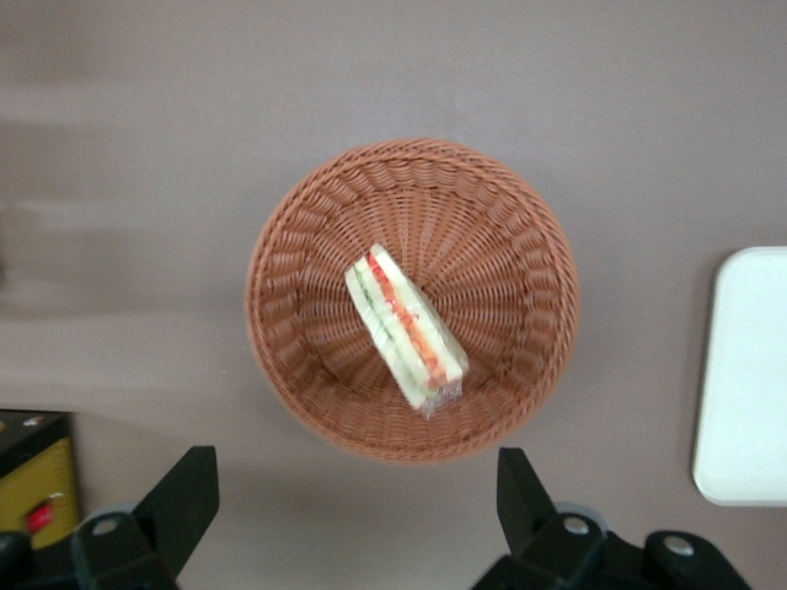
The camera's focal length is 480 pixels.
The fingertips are 32 centimeters off the tabletop.
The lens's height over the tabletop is 47 centimeters.
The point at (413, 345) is 11 centimeters above the tabletop.
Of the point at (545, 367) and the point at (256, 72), the point at (256, 72) is lower.
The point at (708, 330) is 0 centimeters above the tabletop.
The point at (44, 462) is 5 centimeters above the tabletop.
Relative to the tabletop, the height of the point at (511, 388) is 3 centimeters.
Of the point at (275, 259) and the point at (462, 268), the point at (462, 268) is lower.
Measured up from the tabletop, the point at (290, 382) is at 4 centimeters.
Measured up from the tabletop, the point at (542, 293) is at 3 centimeters.
